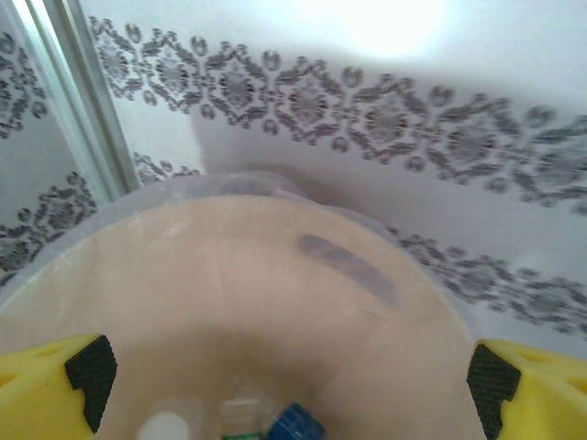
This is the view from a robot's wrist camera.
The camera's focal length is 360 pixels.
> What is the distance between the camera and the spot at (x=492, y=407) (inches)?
approx. 3.3 in
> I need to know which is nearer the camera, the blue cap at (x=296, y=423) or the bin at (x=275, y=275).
the bin
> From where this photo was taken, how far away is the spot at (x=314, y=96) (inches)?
approx. 10.5 in
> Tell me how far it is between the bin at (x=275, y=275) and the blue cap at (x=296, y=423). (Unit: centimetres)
approx. 18.5 cm
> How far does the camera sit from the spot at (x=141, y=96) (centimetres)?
approx. 32.9 cm
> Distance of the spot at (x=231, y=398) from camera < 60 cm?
yes
